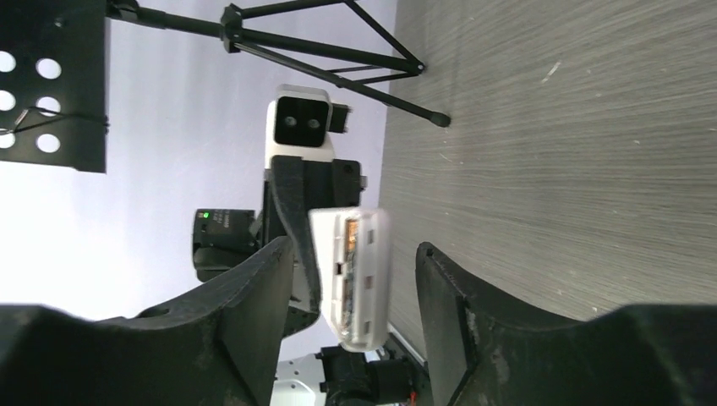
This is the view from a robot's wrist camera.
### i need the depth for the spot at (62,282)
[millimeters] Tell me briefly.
The spot at (62,282) sits about 695 mm away.

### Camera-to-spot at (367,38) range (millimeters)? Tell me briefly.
785 mm.

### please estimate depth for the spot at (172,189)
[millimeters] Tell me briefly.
Looks like 725 mm.

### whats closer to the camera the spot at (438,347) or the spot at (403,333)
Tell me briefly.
The closer one is the spot at (438,347).

